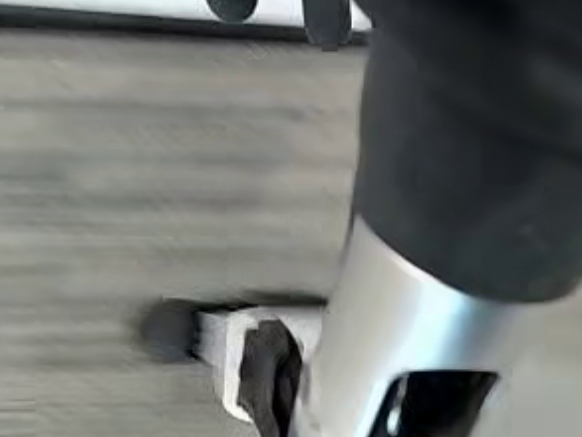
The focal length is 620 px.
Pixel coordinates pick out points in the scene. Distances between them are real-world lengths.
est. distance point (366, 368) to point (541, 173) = 5.5 centimeters
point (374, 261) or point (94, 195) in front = point (374, 261)
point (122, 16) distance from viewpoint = 59.9 centimeters
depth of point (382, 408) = 11.5 centimeters
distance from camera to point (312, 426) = 13.7 centimeters
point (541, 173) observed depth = 6.4 centimeters
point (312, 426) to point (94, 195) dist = 49.0 centimeters
